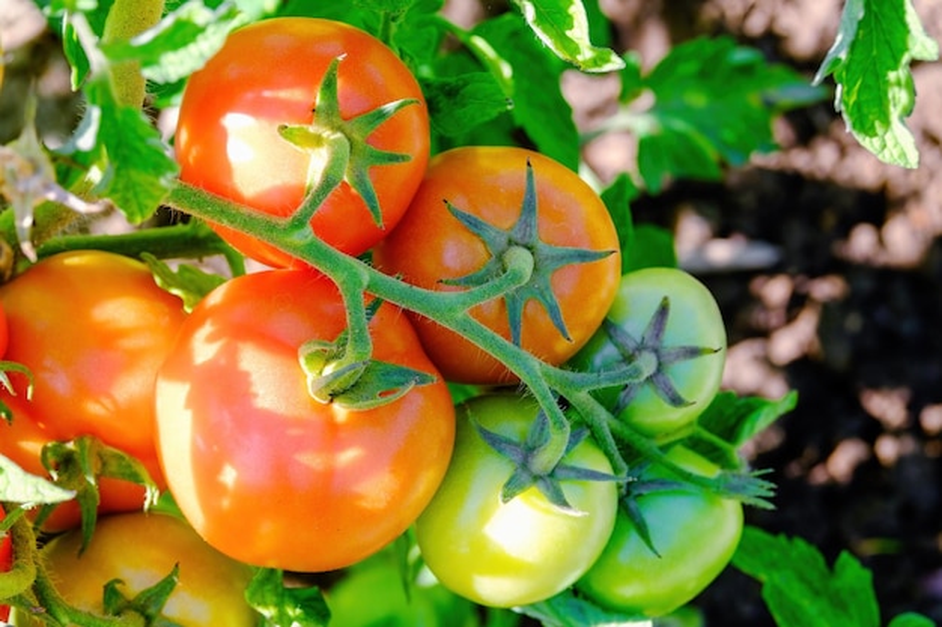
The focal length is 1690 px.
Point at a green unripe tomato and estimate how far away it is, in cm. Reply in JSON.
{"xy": [516, 525], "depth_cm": 39.6}
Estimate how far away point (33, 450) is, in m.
0.392
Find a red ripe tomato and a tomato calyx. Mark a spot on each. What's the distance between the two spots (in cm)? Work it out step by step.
Red ripe tomato: pixel (292, 438), depth ≈ 36.8 cm
Tomato calyx: pixel (519, 253), depth ≈ 38.2 cm
Gap across the image ≈ 6.4 cm
Depth gap = 38.2 - 36.8 = 1.4 cm
Total distance = sqrt(gap across the image^2 + depth gap^2) = sqrt(6.4^2 + 1.4^2) = 6.6 cm
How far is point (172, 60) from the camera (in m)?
0.314
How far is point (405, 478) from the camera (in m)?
0.382
